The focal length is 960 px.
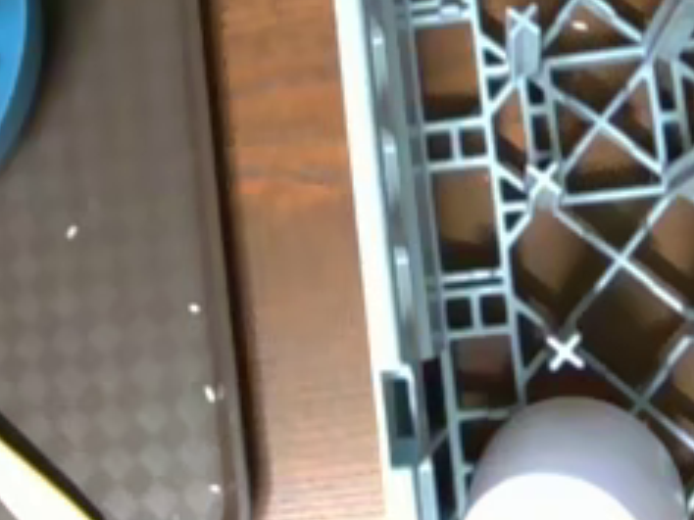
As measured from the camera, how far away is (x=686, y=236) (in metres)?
0.373

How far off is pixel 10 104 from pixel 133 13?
0.067 m

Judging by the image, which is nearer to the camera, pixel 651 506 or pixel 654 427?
pixel 651 506

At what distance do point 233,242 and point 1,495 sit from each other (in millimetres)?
146

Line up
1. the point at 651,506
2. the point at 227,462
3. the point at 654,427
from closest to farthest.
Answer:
the point at 651,506, the point at 654,427, the point at 227,462

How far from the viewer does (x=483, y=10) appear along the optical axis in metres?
0.385

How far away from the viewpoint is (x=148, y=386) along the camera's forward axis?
1.368 ft

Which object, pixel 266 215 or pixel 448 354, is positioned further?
pixel 266 215

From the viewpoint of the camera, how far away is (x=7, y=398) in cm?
43.0

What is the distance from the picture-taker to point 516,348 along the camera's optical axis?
0.376 metres

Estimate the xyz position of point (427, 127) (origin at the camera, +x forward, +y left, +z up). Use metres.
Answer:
(0.384, -0.033, 0.054)

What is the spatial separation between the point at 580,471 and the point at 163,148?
0.226 m

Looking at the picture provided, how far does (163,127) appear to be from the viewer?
1.371ft

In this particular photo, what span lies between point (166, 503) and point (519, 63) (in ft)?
0.765

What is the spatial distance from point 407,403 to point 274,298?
116mm

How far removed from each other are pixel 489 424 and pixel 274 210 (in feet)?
0.411

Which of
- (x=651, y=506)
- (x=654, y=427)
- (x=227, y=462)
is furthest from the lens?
(x=227, y=462)

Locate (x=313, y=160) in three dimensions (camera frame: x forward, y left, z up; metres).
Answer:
(0.408, 0.014, 0.043)

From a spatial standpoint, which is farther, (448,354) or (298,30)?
(298,30)

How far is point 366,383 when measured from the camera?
0.401 meters

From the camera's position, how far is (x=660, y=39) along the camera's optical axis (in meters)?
0.338

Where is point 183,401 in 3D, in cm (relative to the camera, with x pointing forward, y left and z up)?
(41.4, 6.9, -5.9)

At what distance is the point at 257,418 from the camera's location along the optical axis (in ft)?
1.344
